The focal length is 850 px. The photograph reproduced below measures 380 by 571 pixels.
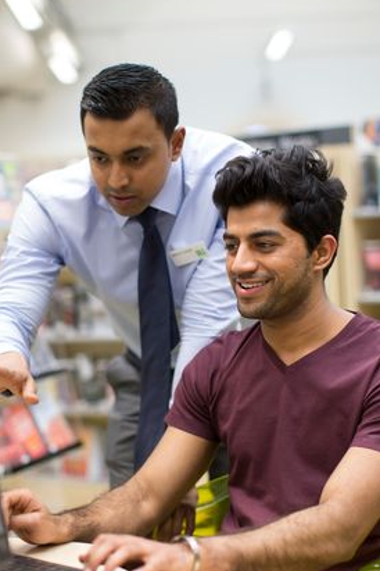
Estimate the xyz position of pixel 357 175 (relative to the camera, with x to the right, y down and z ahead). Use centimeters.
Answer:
(91, -60, 466)

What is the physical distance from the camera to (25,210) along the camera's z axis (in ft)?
7.28

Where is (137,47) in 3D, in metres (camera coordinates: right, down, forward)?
(-0.49, -2.22, 7.99)

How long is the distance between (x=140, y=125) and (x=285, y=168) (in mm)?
370

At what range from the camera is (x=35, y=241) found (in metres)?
2.19

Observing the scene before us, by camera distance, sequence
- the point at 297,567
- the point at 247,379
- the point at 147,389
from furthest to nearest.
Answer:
the point at 147,389 → the point at 247,379 → the point at 297,567

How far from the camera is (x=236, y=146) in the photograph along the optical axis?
220cm

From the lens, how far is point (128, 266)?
7.20ft

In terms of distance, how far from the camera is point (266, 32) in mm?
7774

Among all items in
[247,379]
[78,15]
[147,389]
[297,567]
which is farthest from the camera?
[78,15]

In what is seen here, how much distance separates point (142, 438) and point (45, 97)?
21.7 feet

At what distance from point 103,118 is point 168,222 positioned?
0.38 meters

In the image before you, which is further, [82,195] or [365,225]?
[365,225]

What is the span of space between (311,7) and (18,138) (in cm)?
300

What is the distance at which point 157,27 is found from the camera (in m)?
7.92

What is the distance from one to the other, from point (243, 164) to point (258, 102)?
20.9ft

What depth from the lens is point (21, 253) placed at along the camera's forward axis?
2.18 metres

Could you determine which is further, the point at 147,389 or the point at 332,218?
the point at 147,389

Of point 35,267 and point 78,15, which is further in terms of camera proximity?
point 78,15

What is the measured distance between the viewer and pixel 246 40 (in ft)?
25.6

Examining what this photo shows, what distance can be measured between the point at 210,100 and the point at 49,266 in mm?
5962

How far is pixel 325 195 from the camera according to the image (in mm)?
1676

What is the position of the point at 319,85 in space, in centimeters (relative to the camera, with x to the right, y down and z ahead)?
(118, -182, 778)
